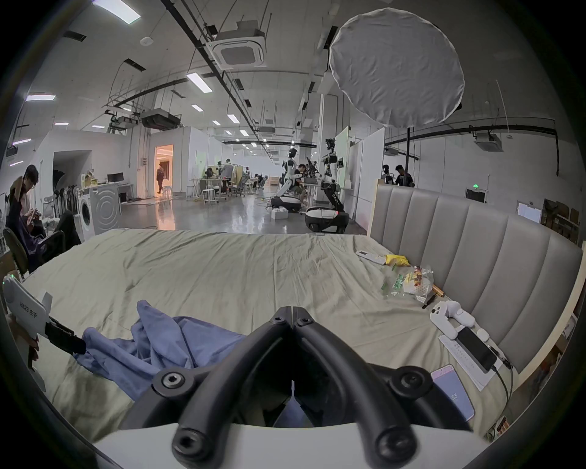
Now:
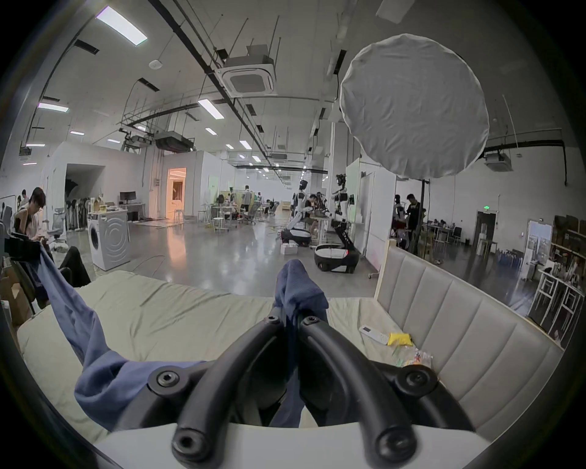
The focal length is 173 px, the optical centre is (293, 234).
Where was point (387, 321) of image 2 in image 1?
[382, 249]
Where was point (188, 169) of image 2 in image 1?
[175, 146]
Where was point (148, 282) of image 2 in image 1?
[142, 232]
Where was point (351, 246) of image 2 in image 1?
[341, 208]
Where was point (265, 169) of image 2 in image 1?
[253, 143]
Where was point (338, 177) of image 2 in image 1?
[327, 141]
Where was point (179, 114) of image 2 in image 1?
[165, 91]
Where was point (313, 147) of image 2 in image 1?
[302, 121]
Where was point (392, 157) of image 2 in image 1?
[378, 108]
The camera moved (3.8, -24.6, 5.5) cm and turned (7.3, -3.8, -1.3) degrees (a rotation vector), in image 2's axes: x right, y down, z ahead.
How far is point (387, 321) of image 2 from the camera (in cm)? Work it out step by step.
In image 1: (382, 249)
Lens distortion: too large to triangulate
Depth ≈ 74.4 cm
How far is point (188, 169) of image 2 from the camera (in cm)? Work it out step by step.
In image 1: (175, 146)
Lens distortion: too large to triangulate
Depth ≈ 595.6 cm
